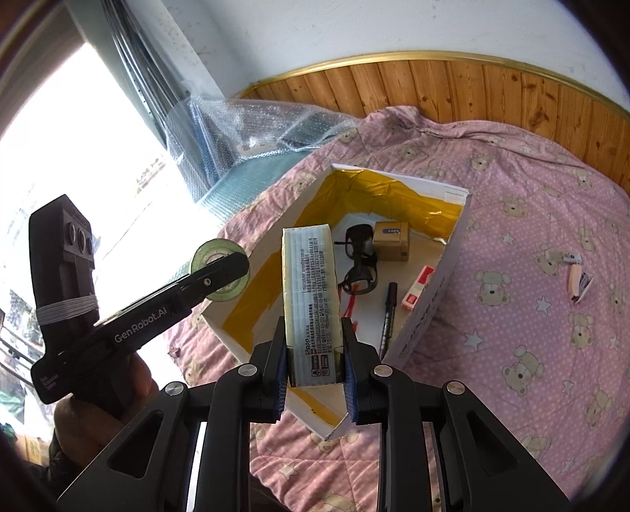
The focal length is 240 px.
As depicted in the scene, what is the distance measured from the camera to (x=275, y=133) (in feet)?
2.390

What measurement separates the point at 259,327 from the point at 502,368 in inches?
14.30

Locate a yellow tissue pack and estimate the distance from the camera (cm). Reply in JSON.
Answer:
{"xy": [310, 291], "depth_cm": 10.5}

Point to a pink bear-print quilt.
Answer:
(531, 315)

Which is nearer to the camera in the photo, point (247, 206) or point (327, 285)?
point (327, 285)

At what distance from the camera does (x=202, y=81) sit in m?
0.683

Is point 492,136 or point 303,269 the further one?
point 492,136

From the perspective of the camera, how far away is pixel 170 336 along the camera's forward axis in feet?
1.525

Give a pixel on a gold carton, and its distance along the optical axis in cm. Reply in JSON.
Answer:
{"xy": [389, 245], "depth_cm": 33.9}

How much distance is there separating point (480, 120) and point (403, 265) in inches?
16.74

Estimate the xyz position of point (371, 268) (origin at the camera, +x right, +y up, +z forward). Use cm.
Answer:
(9.2, -1.1, 36.7)

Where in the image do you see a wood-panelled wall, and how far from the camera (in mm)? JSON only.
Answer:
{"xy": [472, 86], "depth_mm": 351}

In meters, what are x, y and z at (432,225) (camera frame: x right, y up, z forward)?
(0.184, 0.055, 0.334)

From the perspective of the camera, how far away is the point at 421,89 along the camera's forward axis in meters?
0.453

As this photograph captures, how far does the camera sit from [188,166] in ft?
2.800

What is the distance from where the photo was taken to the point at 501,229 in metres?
0.316

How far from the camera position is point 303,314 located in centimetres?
10.1

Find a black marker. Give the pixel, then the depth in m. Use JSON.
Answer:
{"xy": [388, 315], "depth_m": 0.311}

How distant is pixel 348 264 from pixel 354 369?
318mm

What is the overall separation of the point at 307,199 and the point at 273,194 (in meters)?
0.209

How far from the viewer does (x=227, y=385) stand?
0.229 ft

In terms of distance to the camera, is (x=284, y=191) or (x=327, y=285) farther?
(x=284, y=191)

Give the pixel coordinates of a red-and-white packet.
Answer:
(419, 285)
